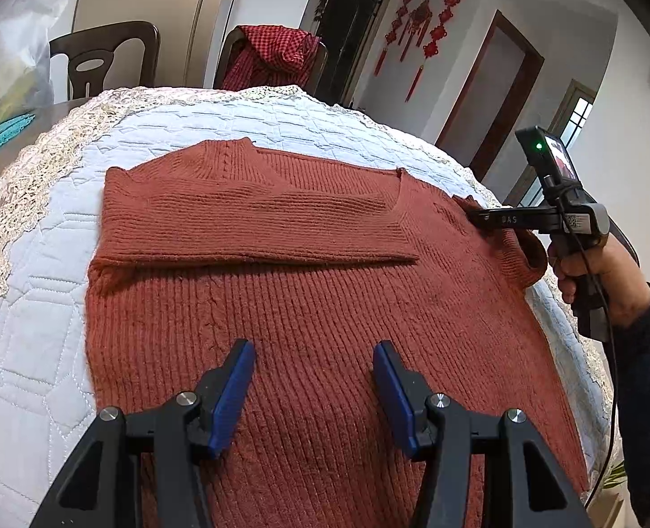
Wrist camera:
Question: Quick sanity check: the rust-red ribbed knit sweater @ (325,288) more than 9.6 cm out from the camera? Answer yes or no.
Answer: Yes

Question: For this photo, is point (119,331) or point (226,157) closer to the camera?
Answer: Point (119,331)

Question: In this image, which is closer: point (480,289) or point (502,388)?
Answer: Point (502,388)

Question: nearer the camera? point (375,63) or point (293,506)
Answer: Point (293,506)

